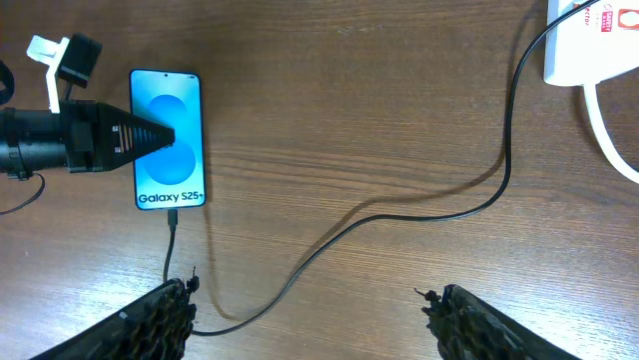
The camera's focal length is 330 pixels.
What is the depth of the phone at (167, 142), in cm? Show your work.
True size: about 16.2 cm
Edges: (164, 71), (171, 207)
Apparent size = sqrt((171 - 164)^2 + (207 - 71)^2) = 136 px
Distance = focal length * true size / apparent size = 330 * 16.2 / 136 = 39.3 cm
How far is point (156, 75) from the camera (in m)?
0.380
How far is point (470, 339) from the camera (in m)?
0.077
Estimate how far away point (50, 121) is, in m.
0.287
